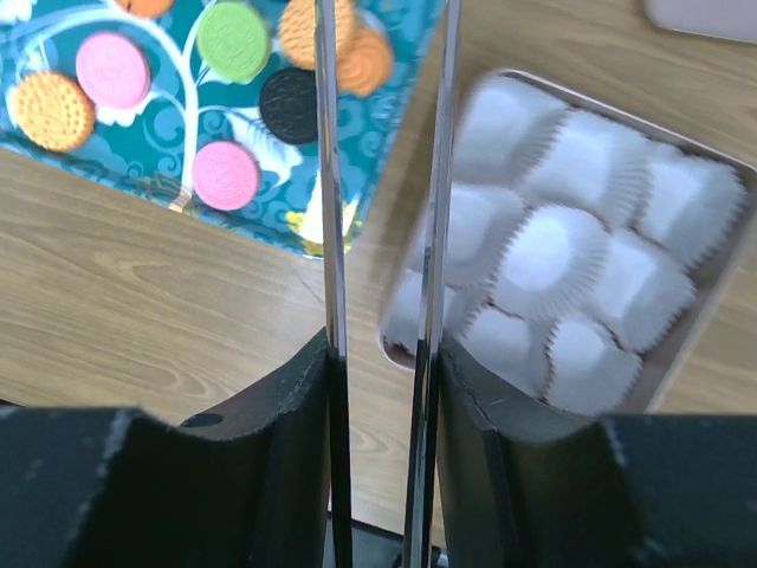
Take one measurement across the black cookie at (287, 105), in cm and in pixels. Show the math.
Actual size ~ 4.4 cm
Opposite edges: (286, 69), (289, 143)
Size in the image = sqrt((289 - 286)**2 + (143 - 69)**2) = 74 px
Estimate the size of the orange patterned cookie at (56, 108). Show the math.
Actual size ~ 4.7 cm
Opposite edges: (28, 136), (79, 86)
Size in the image = sqrt((79 - 28)**2 + (136 - 86)**2) = 71 px
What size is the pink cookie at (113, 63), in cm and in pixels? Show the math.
Actual size ~ 4.5 cm
Opposite edges: (113, 32), (113, 108)
Size in the image = 108 - 32 = 76 px
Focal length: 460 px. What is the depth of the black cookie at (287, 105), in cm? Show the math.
Distance = focal length * actual size / size in the image = 460 * 4.4 / 74 = 27.4 cm
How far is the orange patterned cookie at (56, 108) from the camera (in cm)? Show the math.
Distance = focal length * actual size / size in the image = 460 * 4.7 / 71 = 30.5 cm
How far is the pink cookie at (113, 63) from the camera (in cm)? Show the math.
Distance = focal length * actual size / size in the image = 460 * 4.5 / 76 = 27.2 cm
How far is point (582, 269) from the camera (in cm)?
30.6
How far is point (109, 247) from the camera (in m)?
0.33
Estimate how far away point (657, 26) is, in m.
0.28
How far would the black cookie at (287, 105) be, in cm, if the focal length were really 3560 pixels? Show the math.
Distance = focal length * actual size / size in the image = 3560 * 4.4 / 74 = 211.7 cm
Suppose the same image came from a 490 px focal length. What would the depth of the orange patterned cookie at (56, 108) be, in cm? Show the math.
Distance = focal length * actual size / size in the image = 490 * 4.7 / 71 = 32.4 cm
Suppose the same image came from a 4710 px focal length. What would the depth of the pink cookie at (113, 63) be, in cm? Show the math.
Distance = focal length * actual size / size in the image = 4710 * 4.5 / 76 = 278.9 cm
